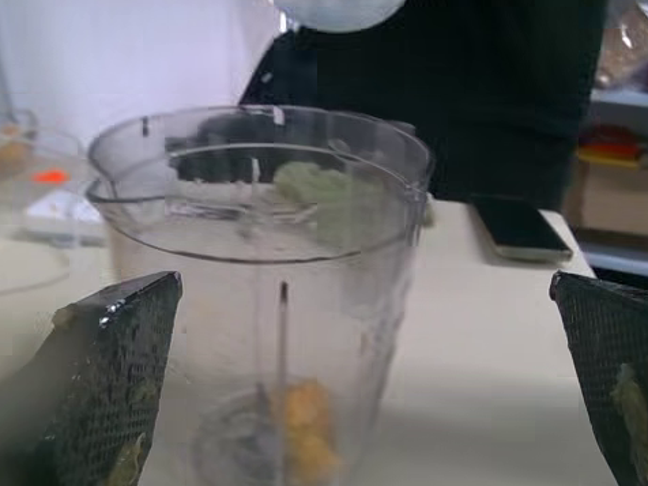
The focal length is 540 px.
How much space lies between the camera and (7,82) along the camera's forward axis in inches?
36.99

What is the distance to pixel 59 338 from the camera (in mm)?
67

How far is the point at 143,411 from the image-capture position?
0.080 meters

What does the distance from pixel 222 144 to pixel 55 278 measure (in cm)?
26.9

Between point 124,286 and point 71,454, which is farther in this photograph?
point 124,286

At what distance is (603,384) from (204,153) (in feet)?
0.686

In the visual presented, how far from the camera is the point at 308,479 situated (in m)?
0.237

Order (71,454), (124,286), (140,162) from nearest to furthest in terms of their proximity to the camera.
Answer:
(71,454), (124,286), (140,162)

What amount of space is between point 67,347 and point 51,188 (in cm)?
61.8

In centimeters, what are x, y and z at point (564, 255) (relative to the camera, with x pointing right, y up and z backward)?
(23.3, -1.2, -52.1)

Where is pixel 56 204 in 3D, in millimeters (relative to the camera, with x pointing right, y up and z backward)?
(-262, 37, -517)

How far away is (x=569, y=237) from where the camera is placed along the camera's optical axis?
563 mm

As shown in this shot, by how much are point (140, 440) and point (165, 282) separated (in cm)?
2.7

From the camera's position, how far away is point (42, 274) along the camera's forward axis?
0.449 m

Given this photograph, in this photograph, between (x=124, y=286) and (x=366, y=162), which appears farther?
(x=366, y=162)

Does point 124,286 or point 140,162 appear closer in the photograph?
point 124,286

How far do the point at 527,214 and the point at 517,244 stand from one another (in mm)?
96

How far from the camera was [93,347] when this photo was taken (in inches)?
2.55

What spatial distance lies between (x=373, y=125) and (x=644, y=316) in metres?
0.193

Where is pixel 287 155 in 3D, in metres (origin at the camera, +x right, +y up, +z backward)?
(-0.019, 0.044, -0.273)

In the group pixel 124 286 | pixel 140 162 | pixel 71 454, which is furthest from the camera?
pixel 140 162

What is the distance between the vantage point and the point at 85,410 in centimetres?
6.1

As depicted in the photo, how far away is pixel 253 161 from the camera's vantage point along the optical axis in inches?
10.65
